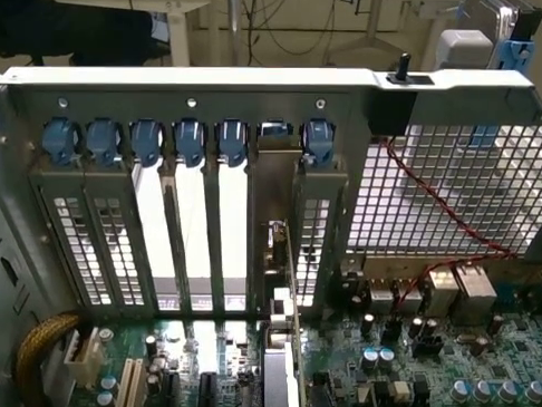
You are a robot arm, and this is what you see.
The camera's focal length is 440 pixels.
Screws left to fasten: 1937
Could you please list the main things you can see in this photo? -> Computer case, circuit board, expansion card, slot covers, wires
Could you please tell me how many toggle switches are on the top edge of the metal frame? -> There is one toggle switch on the top edge of the frame.
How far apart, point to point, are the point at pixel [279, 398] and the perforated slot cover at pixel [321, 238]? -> About 9.8 centimeters, straight-line.
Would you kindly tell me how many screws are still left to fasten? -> 1937 screws
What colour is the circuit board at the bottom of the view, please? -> Green
